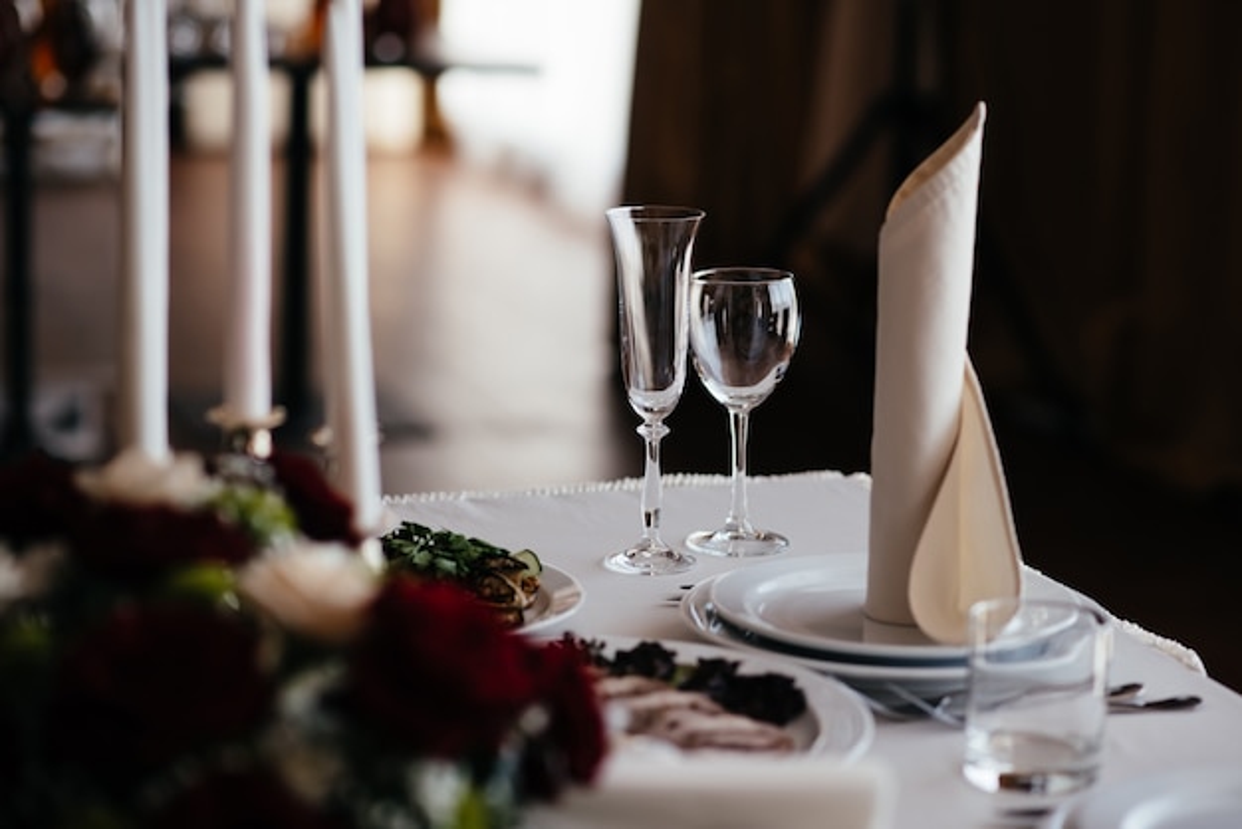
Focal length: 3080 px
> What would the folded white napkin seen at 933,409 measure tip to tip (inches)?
11.9 in.
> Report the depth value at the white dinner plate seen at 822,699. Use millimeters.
1612 mm.
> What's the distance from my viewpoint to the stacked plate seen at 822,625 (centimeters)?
177.9 cm.
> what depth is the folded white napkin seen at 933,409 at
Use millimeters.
1746 mm.
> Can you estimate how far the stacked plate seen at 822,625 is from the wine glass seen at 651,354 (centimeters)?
21.7 cm.
